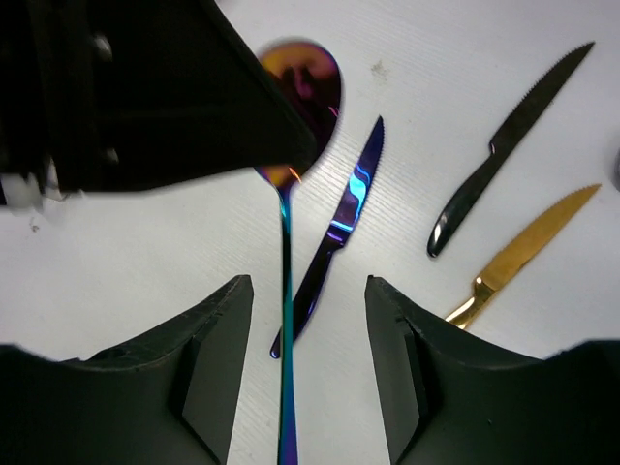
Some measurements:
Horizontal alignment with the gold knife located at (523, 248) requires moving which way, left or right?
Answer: Right
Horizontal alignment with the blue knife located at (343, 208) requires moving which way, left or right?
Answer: Right
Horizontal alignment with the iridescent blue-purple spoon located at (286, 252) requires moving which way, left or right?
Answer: Left
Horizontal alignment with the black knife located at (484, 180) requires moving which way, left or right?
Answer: Right
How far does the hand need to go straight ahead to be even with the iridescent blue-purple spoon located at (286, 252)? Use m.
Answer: 0.109 m
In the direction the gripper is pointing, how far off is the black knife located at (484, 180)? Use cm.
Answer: 13.8 cm
